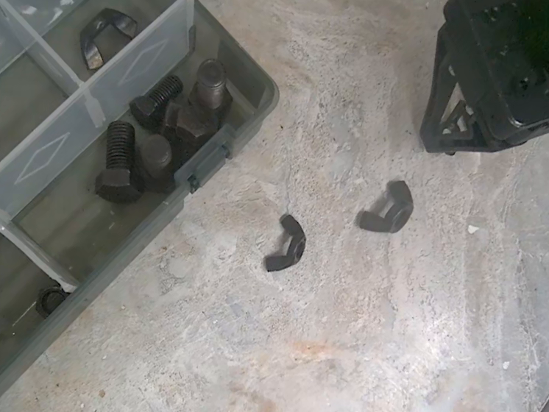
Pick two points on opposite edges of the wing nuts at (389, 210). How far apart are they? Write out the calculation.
Real size ≈ 3.4 cm
Opposite edges: (370, 231), (409, 189)
Apparent size = √((409 - 370)² + (231 - 189)²) = 57 px
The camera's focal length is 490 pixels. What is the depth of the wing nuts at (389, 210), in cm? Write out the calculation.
Depth = focal length · real size / apparent size = 490 · 3.4 / 57 = 29.2 cm
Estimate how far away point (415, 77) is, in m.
0.32
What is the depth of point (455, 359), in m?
0.31
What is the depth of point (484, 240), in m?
0.32
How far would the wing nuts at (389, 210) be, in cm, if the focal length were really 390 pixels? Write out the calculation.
Depth = focal length · real size / apparent size = 390 · 3.4 / 57 = 23.3 cm
